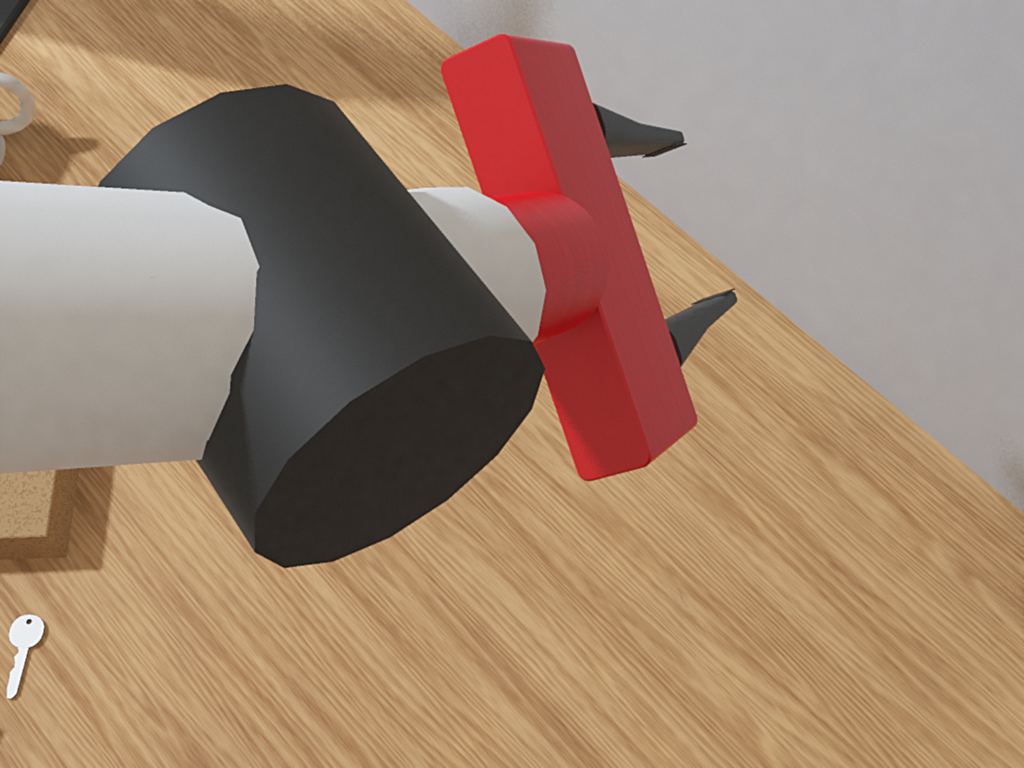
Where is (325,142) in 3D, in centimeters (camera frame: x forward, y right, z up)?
(25.9, -4.0, 5.2)

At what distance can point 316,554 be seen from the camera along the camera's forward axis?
267mm

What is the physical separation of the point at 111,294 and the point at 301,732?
1.759 ft

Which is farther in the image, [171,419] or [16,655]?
[16,655]

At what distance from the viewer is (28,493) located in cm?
73.7

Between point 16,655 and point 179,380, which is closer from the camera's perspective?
point 179,380

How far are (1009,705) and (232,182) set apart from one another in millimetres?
624

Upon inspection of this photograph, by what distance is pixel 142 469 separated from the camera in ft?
2.575

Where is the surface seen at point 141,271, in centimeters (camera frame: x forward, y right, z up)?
(22.3, -6.8, 2.1)

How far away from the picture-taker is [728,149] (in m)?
0.765

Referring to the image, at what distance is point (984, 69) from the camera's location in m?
0.567

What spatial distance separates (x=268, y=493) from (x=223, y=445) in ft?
0.050

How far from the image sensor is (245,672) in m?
0.722

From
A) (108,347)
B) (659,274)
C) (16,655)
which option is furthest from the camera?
(659,274)

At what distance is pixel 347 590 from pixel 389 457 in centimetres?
51.2

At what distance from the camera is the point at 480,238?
11.73 inches

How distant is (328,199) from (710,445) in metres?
0.574

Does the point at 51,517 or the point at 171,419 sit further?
the point at 51,517

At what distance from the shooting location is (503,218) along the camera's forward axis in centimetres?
31.6

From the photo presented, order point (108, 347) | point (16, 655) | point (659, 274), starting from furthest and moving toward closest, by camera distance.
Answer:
point (659, 274) → point (16, 655) → point (108, 347)

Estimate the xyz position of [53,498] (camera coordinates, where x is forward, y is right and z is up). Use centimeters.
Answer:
(73.8, -28.0, -7.0)

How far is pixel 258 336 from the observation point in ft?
0.765

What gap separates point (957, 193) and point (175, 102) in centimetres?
58.6
